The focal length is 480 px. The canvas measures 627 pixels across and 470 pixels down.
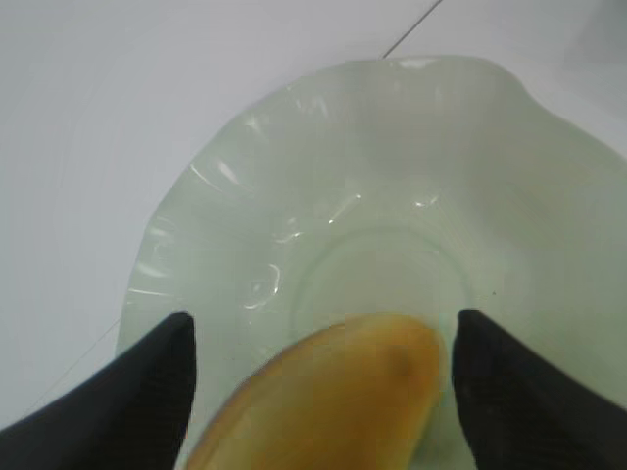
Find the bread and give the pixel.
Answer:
(332, 402)

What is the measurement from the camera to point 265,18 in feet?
1.144

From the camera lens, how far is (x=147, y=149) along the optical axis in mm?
362

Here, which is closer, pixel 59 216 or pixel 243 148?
pixel 243 148

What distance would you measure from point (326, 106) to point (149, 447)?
178 millimetres

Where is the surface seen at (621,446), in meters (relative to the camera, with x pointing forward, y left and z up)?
(0.066, -0.042, -0.031)

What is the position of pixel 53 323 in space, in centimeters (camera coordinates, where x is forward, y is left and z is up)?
(34.7, 18.6, -7.5)

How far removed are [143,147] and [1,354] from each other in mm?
188

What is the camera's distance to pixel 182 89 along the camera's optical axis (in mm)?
366

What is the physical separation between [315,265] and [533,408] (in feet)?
0.584

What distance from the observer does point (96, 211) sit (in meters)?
0.367

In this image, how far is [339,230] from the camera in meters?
0.253

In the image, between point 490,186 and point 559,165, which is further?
point 490,186

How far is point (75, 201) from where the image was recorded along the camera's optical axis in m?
0.384

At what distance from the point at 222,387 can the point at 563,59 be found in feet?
0.738

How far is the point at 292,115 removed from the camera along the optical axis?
0.796ft

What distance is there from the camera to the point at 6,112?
49.2 cm

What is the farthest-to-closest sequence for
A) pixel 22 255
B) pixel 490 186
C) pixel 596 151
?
pixel 22 255
pixel 490 186
pixel 596 151
